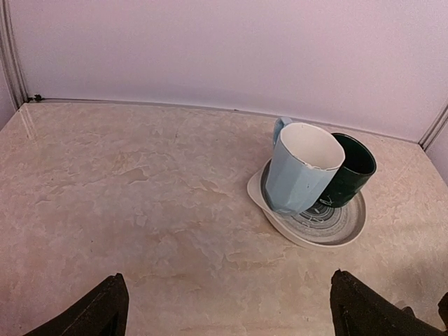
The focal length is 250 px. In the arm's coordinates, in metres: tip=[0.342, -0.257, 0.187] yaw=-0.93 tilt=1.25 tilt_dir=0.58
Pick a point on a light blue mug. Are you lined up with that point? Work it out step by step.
Light blue mug: at (301, 175)
Going straight down, the gripper lands at: (195, 335)
Error right in the picture ≈ 0.098 m
Error up in the picture ≈ 0.148 m
Picture right, in the arm's axes = (cos(yaw), sin(yaw)) = (cos(-0.93), sin(-0.93)) = (0.598, -0.802)
Picture up, in the arm's axes = (-sin(yaw), cos(yaw)) = (0.802, 0.598)
Move = error right × picture right + error up × picture up = 0.098 × (0.598, -0.802) + 0.148 × (0.802, 0.598) = (0.177, 0.010) m
Goal = tip + move = (0.342, -0.257) + (0.177, 0.010) = (0.519, -0.247) m
Length of the move = √(0.177² + 0.010²) = 0.177 m
Lined up (within 0.02 m)? 0.177 ≥ 0.02, so no
